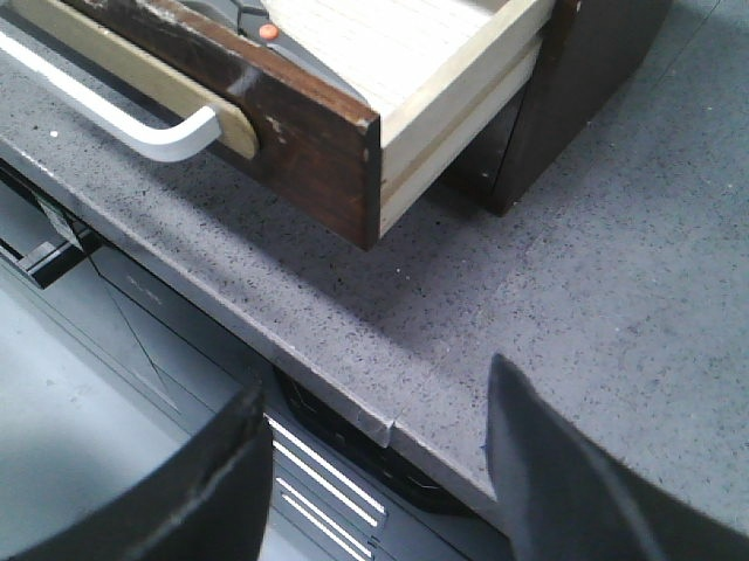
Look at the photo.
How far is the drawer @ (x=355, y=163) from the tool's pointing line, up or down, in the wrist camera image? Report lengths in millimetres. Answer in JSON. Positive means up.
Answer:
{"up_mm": 33}
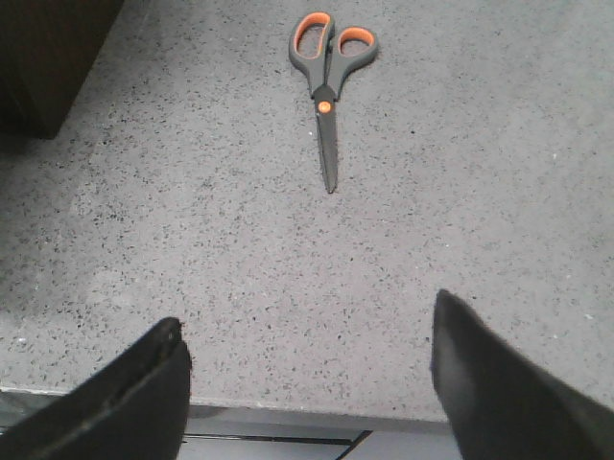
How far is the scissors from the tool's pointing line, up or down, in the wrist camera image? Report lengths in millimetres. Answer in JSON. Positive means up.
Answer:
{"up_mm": 49}
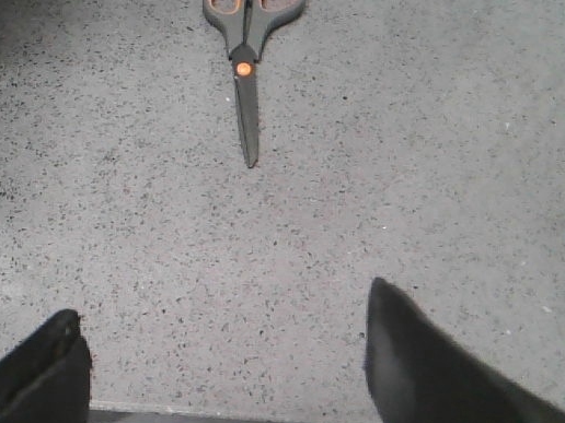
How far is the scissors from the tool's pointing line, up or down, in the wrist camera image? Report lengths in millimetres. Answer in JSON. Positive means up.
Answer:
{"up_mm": 49}
